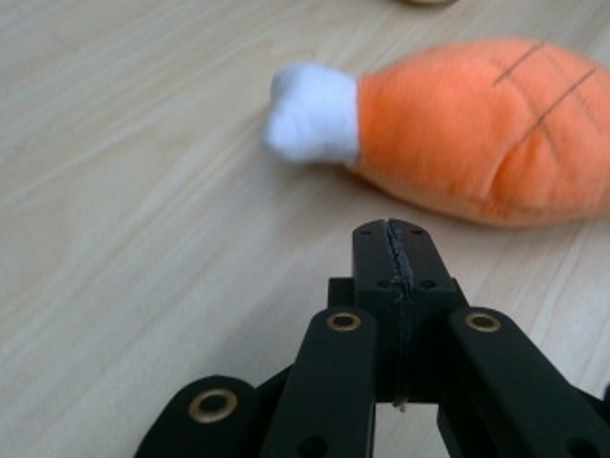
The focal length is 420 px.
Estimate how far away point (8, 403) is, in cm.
12.8
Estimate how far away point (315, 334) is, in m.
0.069
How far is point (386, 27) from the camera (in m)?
0.226
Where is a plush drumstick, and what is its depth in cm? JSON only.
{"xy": [519, 130], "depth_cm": 13.6}
